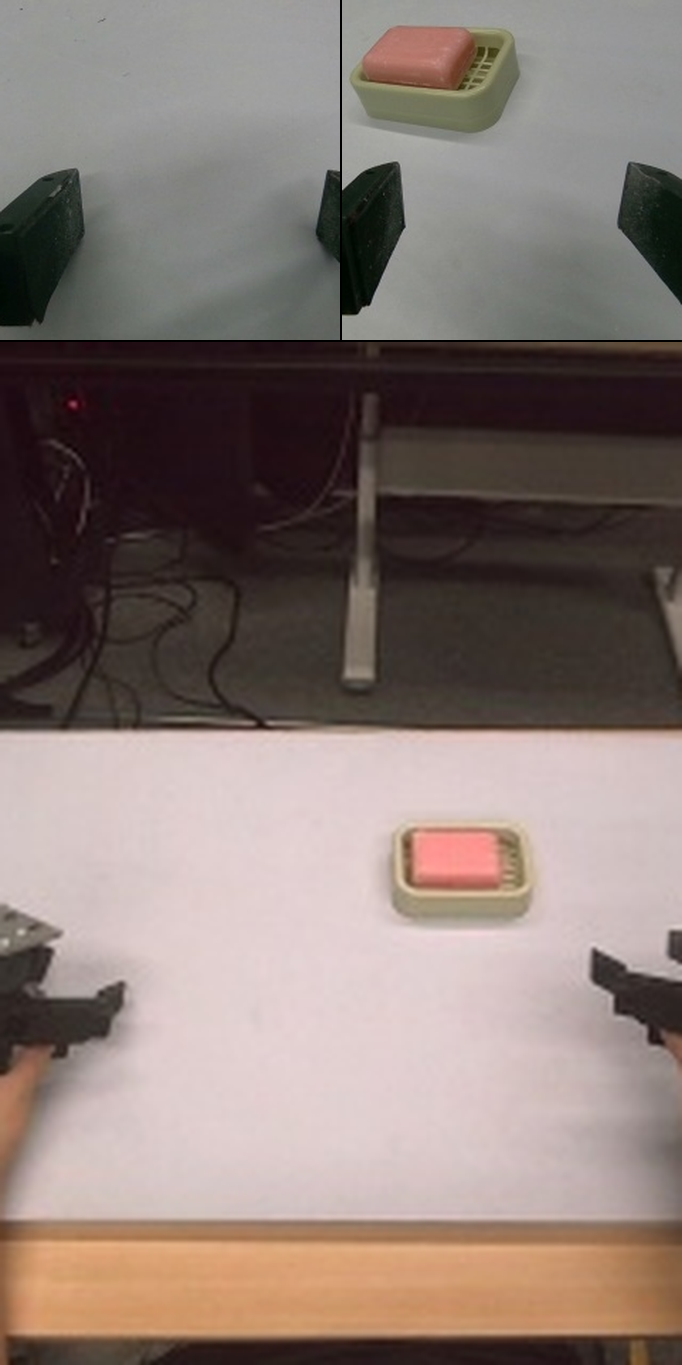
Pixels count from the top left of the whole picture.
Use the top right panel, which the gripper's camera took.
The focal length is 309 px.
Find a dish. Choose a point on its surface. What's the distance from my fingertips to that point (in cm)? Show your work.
Where the fingertips would meet: at (510, 188), depth ≈ 11.2 cm
Dish: at (484, 99), depth ≈ 21.1 cm
Ahead = object depth − fingertip depth = 21.1 − 11.2 = 9.9 cm
Right of the fingertips ≈ -1.0 cm
Down from the fingertips ≈ -5.4 cm
Total distance = √(ahead² + right² + down²) = √(9.9² + (-1.0)² + (-5.4)²) = 11.3 cm
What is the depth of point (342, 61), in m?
0.326
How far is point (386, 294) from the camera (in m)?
0.169
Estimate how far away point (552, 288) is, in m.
0.156
